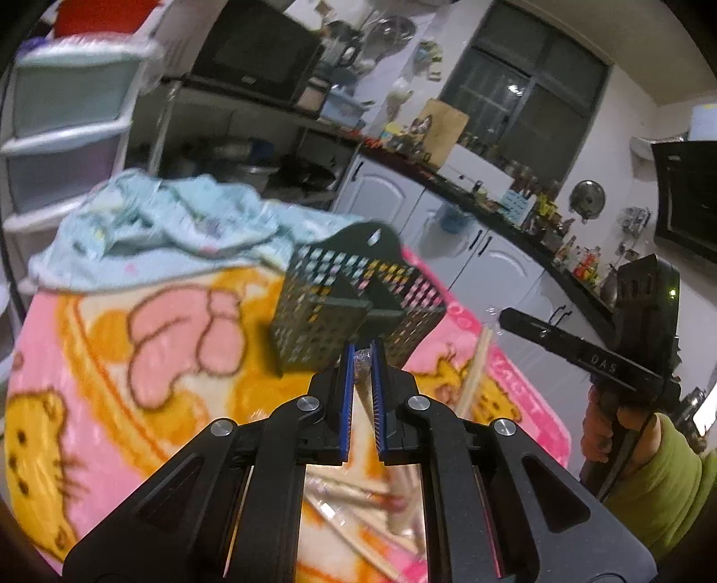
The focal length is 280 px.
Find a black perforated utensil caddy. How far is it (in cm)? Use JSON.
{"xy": [349, 286], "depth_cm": 28.7}
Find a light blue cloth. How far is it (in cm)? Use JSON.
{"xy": [143, 229], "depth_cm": 28.5}
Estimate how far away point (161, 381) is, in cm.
19.5
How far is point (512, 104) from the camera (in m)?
1.563
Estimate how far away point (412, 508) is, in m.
0.193
